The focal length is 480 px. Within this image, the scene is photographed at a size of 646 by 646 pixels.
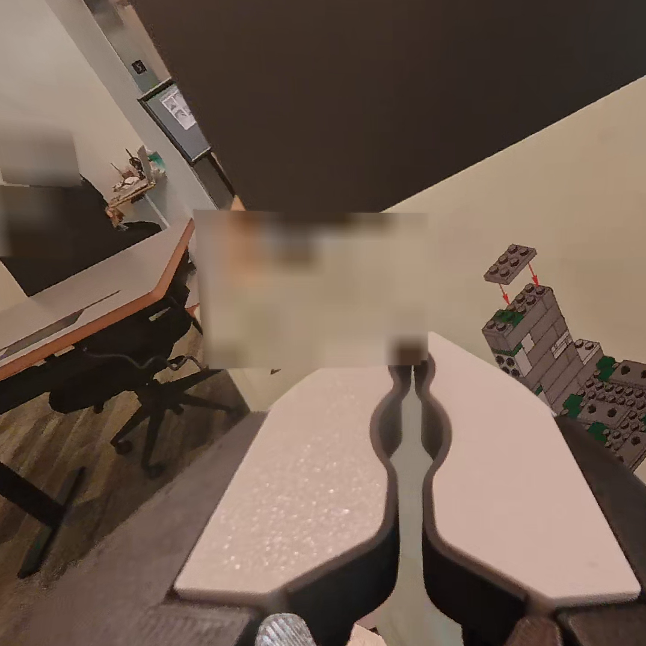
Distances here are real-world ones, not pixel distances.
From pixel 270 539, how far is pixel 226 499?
0.038 ft

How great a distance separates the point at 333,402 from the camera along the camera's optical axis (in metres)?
0.097

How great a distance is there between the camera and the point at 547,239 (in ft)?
0.535

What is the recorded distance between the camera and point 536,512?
0.067 m

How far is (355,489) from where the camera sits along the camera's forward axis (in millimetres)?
76

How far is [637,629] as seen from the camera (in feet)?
0.163

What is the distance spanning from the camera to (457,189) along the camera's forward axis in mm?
166

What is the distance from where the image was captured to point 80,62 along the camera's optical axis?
3.978m

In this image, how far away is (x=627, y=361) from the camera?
6.40 inches

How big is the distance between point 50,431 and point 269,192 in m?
3.379

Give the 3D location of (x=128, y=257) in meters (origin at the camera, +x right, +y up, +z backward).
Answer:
(-0.679, 0.222, -2.023)

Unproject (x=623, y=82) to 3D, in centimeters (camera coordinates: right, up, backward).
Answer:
(10.6, 8.3, -15.9)

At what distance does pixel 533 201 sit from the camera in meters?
0.163

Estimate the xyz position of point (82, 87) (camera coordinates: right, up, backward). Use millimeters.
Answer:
(-1597, 1621, -4039)
